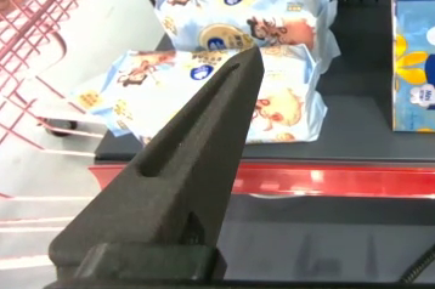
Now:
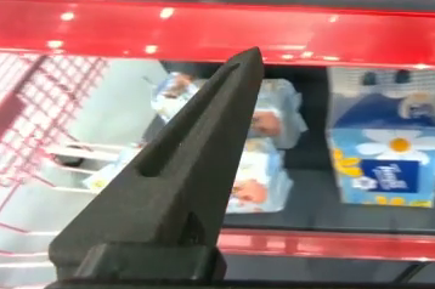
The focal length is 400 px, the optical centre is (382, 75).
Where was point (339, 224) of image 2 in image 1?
[389, 154]
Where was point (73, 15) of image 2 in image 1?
out of view
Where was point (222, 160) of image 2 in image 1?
on the gripper
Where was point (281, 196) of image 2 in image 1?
[316, 122]
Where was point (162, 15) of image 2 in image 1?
out of view
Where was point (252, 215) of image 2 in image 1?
[281, 145]
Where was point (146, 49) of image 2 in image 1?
out of view
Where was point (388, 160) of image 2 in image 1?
out of view
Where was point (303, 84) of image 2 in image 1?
hidden
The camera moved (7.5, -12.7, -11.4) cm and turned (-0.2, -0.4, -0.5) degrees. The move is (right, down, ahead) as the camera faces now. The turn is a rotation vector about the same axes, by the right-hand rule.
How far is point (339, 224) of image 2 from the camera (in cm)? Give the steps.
Match in image 1: (389, 154)
Lens distortion: small
With the camera's turn undone = (389, 154) rotated by (0.2, 0.4, 0.5) degrees = (391, 153)
Parallax in y = 153 - 224 = -71 px
Pixels from centre = 153 - 75 = 78 px
Depth = (focal length * move down - pixels from centre * move ahead) / parallax = (400 * (-12.7) - 78 * (-11.4)) / (-71) = (-5080 - (-889.2)) / (-71) = -4190.8 / (-71) = 59.0 cm
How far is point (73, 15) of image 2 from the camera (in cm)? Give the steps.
Match in image 1: out of view, so can't triangulate
Depth ≈ 25.8 cm
